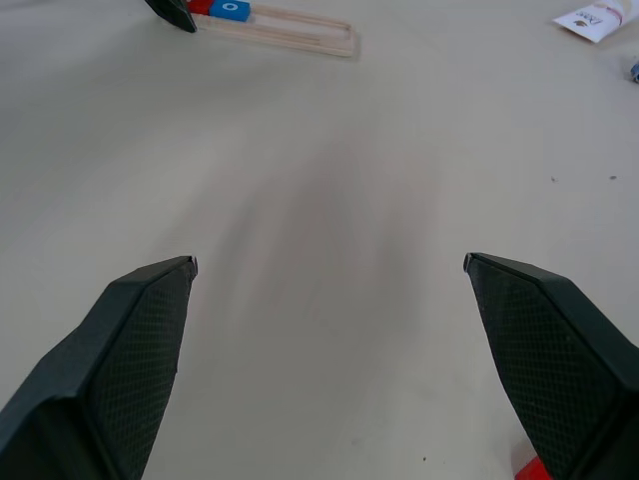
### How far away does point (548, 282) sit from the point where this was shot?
0.073 metres

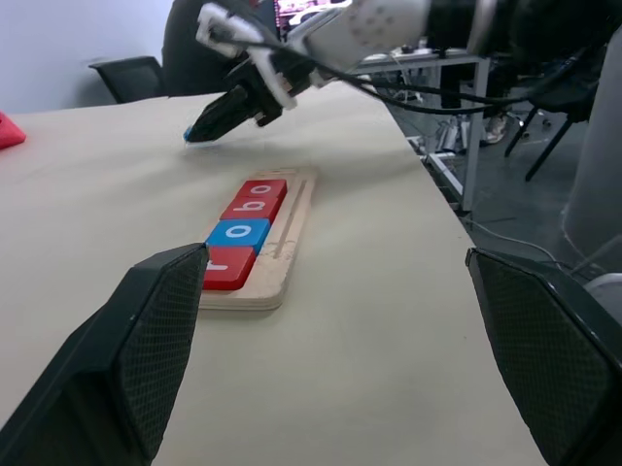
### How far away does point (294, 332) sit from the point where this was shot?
0.161 metres

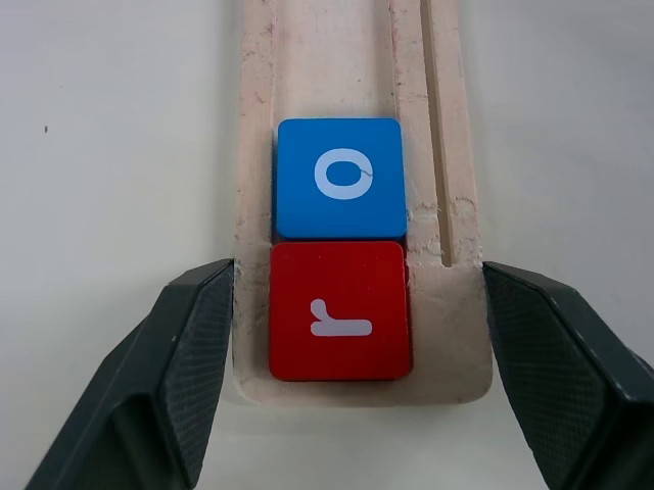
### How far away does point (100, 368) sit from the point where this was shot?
0.062 metres

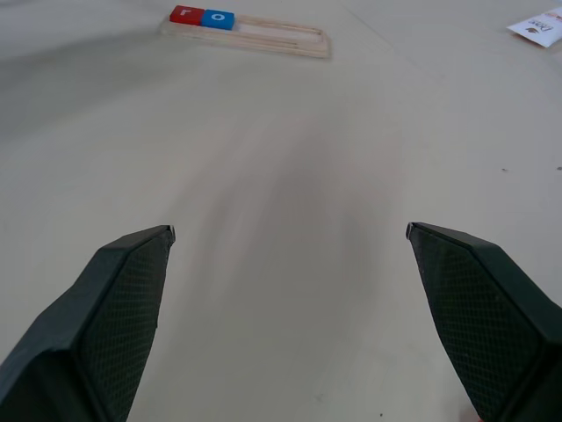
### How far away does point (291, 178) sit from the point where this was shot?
0.232 metres

